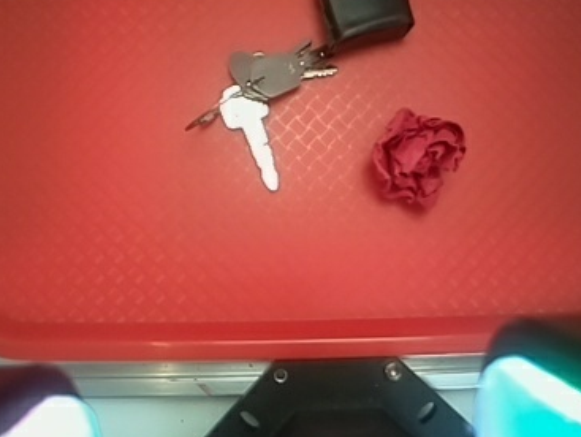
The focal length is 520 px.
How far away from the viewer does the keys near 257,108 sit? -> Looks like 299 mm.
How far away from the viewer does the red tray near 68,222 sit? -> Looks like 296 mm.
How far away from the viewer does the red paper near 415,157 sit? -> Looks like 256 mm.
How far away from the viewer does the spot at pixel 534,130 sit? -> Looks like 304 mm.
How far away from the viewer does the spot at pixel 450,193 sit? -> Looks like 301 mm.
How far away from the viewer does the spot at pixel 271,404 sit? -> Looks like 258 mm.
